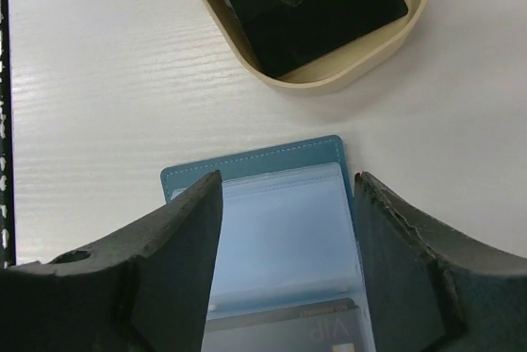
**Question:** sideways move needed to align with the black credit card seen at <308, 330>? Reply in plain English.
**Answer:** I'd say 0.011m to the right.

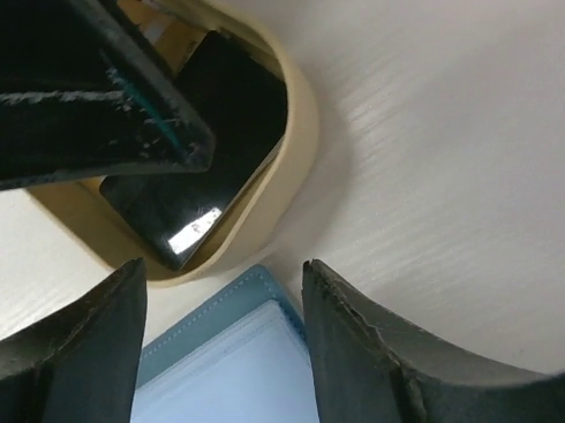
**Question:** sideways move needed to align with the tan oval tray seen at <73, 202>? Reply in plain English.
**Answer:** I'd say 0.062m to the left.

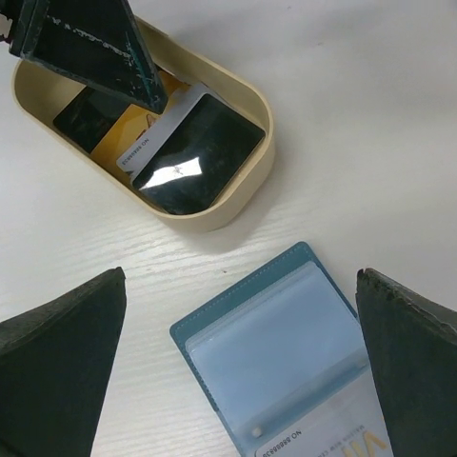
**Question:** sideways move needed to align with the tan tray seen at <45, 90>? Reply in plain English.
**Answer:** I'd say 0.148m to the left.

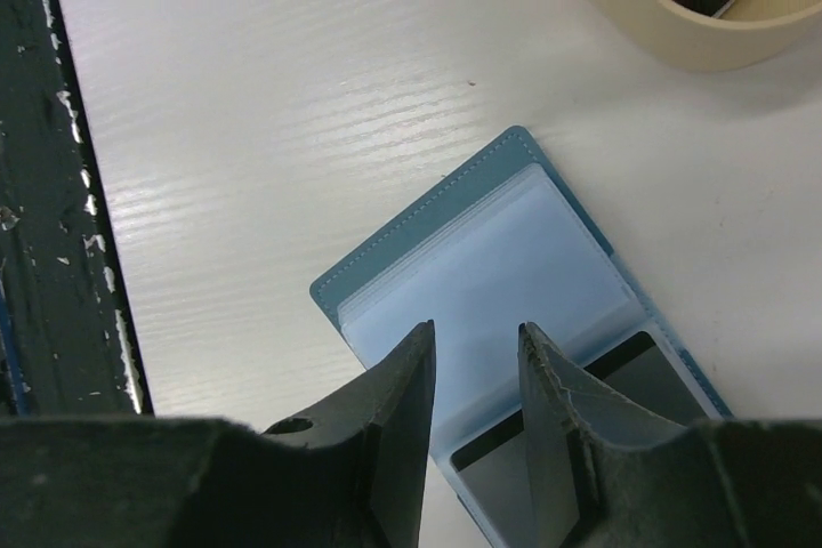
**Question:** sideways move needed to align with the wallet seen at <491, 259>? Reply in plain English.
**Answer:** I'd say 0.006m to the right.

